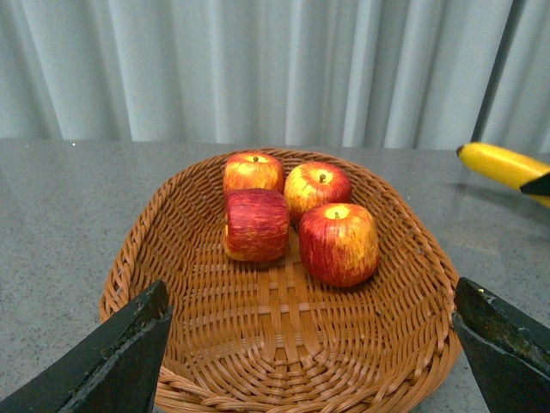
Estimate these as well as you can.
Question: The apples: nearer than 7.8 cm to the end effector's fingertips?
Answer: no

